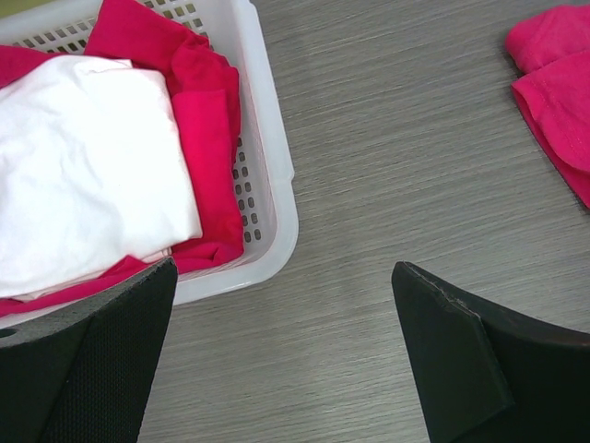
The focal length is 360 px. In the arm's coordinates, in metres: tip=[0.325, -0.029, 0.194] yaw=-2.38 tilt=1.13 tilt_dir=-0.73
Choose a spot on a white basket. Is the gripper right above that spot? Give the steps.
White basket: pixel (60, 25)
Going straight down, the gripper lands at: (323, 292)
Error right in the picture ~ -0.220 m
Error up in the picture ~ 0.229 m
Picture right, in the arm's axes = (cos(yaw), sin(yaw)) = (cos(-2.38), sin(-2.38)) = (-0.724, -0.690)
Picture up, in the arm's axes = (-sin(yaw), cos(yaw)) = (0.690, -0.724)
Move = error right * picture right + error up * picture up = -0.220 * (-0.724, -0.690) + 0.229 * (0.690, -0.724) = (0.317, -0.014) m
Goal = tip + move = (0.325, -0.029) + (0.317, -0.014) = (0.642, -0.043) m
Distance to move = sqrt(0.317**2 + (-0.014)**2) = 0.317 m
Lined up (within 0.02 m)? 0.317 >= 0.02, so no
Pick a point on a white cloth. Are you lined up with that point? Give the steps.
White cloth: pixel (97, 189)
Going straight down, the gripper lands at: (323, 292)
Error right in the picture ~ -0.183 m
Error up in the picture ~ 0.083 m
Picture right, in the arm's axes = (cos(yaw), sin(yaw)) = (cos(-2.38), sin(-2.38)) = (-0.724, -0.690)
Picture up, in the arm's axes = (-sin(yaw), cos(yaw)) = (0.690, -0.724)
Move = error right * picture right + error up * picture up = -0.183 * (-0.724, -0.690) + 0.083 * (0.690, -0.724) = (0.190, 0.066) m
Goal = tip + move = (0.325, -0.029) + (0.190, 0.066) = (0.515, 0.037) m
Distance to move = sqrt(0.190**2 + 0.066**2) = 0.201 m
Lined up (within 0.02 m)? 0.201 >= 0.02, so no
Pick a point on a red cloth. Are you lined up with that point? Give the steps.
Red cloth: pixel (204, 83)
Going straight down, the gripper lands at: (323, 292)
Error right in the picture ~ -0.098 m
Error up in the picture ~ 0.182 m
Picture right, in the arm's axes = (cos(yaw), sin(yaw)) = (cos(-2.38), sin(-2.38)) = (-0.724, -0.690)
Picture up, in the arm's axes = (-sin(yaw), cos(yaw)) = (0.690, -0.724)
Move = error right * picture right + error up * picture up = -0.098 * (-0.724, -0.690) + 0.182 * (0.690, -0.724) = (0.197, -0.064) m
Goal = tip + move = (0.325, -0.029) + (0.197, -0.064) = (0.522, -0.093) m
Distance to move = sqrt(0.197**2 + (-0.064)**2) = 0.207 m
Lined up (within 0.02 m)? 0.207 >= 0.02, so no
